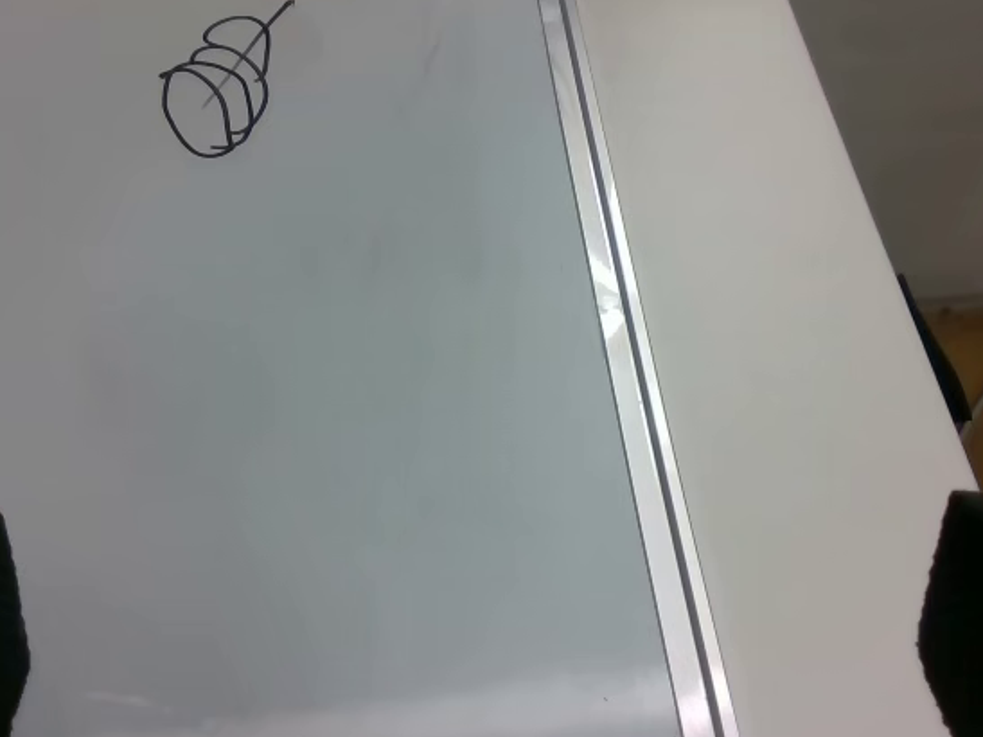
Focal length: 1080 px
Q: Along the gripper's axis, how far is the notes at (223, 90) ahead of the jaws (centimetres)? Tell me briefly.
A: The notes at (223, 90): 38 centimeters.
Q: In the left-right direction, how far is the notes at (223, 90) from the fingers (centimetres)? Tell me briefly.
A: Looks like 10 centimeters left.
